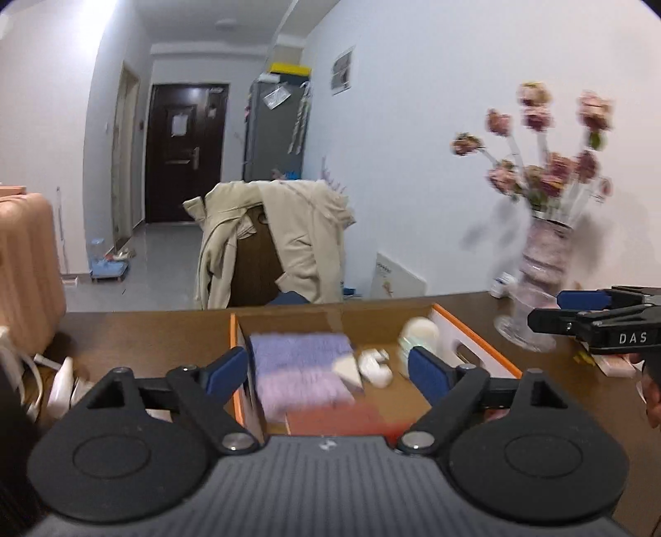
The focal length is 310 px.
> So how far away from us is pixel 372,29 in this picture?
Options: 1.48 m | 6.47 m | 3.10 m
1.48 m
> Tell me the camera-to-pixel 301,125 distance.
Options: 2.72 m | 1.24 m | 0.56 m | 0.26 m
2.72 m
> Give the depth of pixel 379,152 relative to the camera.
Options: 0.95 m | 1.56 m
1.56 m
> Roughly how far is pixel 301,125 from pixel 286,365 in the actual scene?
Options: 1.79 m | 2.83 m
2.83 m
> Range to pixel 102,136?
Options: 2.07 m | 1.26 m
2.07 m
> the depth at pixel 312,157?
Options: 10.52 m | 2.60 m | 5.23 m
2.60 m
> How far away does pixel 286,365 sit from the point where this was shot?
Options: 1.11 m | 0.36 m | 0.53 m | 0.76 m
0.36 m
